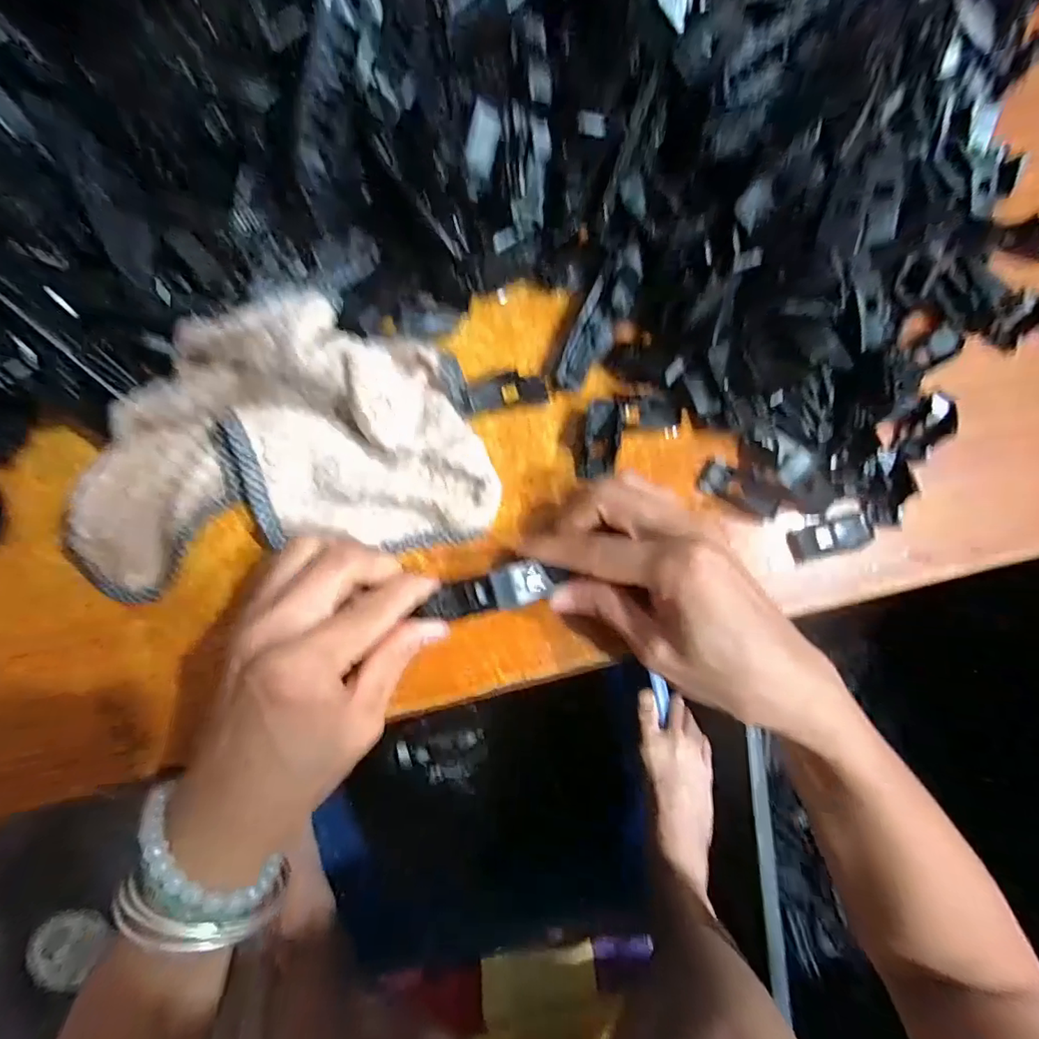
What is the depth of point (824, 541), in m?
0.268
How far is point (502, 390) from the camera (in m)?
0.265
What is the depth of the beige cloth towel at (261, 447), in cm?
23.2
